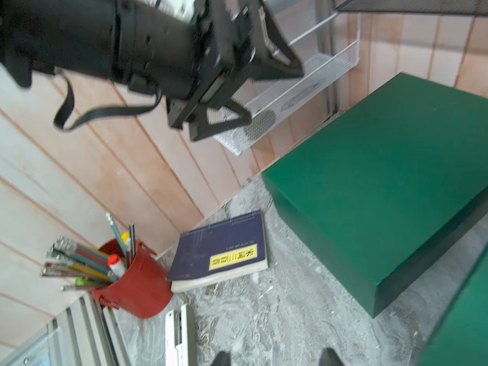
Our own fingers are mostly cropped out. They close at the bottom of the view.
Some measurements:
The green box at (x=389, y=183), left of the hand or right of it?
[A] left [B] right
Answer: B
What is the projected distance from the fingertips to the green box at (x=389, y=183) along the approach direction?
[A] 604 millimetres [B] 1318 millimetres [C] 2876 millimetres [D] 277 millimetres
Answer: D
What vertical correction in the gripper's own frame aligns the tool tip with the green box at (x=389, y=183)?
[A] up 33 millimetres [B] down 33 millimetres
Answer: B
